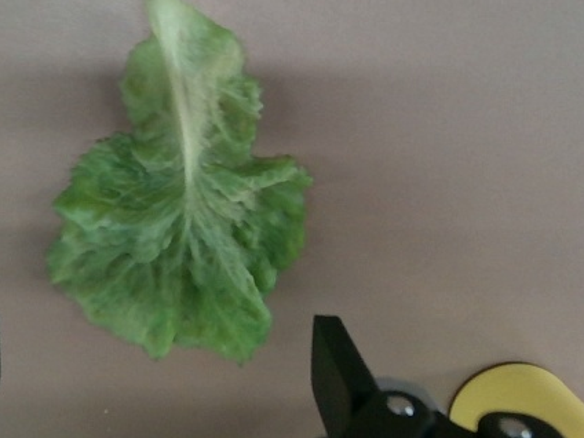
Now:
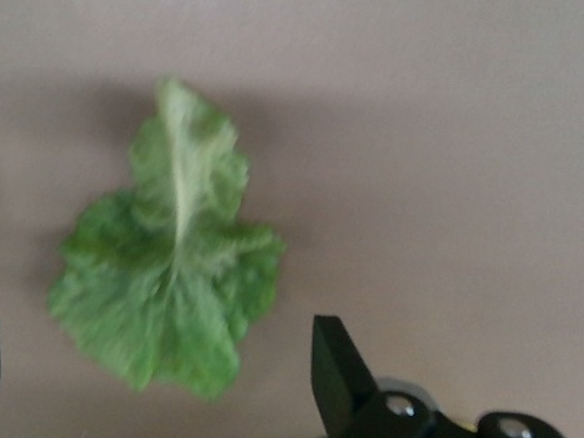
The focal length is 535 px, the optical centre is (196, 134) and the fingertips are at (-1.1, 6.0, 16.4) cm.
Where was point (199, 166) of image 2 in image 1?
[204, 91]
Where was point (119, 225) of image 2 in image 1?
[119, 173]
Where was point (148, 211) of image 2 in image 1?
[150, 152]
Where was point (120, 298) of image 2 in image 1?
[129, 256]
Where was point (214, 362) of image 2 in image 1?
[242, 320]
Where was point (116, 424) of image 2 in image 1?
[139, 398]
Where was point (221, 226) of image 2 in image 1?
[235, 163]
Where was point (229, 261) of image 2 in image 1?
[248, 201]
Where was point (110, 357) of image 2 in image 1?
[125, 323]
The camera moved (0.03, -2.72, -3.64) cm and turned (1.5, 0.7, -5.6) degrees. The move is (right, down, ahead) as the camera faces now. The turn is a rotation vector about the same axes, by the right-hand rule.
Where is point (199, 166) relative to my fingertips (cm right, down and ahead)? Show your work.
In image 1: (204, 91)
Lens distortion: small
Without the rotation = (204, 91) rotated by (-1.5, -0.7, 5.6) degrees = (201, 106)
Parallax in y = 106 - 166 = -60 px
Pixels from centre = 106 - 134 = -28 px
Depth = (focal length · move down - pixels from centre · move ahead) / parallax = (535 · (-2.72) - (-28) · (-3.64)) / (-60) = (-1455.2 - 101.92) / (-60) = -1557.12 / (-60) = 26.0 cm
Right of the camera = (x - centre x) · depth / focal length = (199 - 196) · 26.0 / 535 = 0.1 cm
Down from the camera = (y - centre y) · depth / focal length = (166 - 134) · 26.0 / 535 = 1.6 cm
Offset = (right, down, depth) - fingertips = (0.1, 1.6, 26.0) - (-1.1, 6.0, 16.4) = (1.2, -4.4, 9.6) cm
Would the fingertips close on that exact spot? no
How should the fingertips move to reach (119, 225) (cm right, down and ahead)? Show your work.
In image 1: (119, 173)
Lens distortion: small
Without the rotation = (119, 173) rotated by (-1.5, -0.7, 5.6) degrees = (108, 179)
Parallax in y = 179 - 225 = -46 px
Pixels from centre = 179 - 134 = 45 px
Depth = (focal length · move down - pixels from centre · move ahead) / parallax = (535 · (-2.72) - 45 · (-3.64)) / (-46) = (-1455.2 - (-163.8)) / (-46) = -1291.4 / (-46) = 28.1 cm
Right of the camera = (x - centre x) · depth / focal length = (119 - 196) · 28.1 / 535 = -4.0 cm
Down from the camera = (y - centre y) · depth / focal length = (225 - 134) · 28.1 / 535 = 4.8 cm
Offset = (right, down, depth) - fingertips = (-4.0, 4.8, 28.1) - (-1.1, 6.0, 16.4) = (-2.9, -1.2, 11.7) cm
Would the fingertips close on that exact spot? no
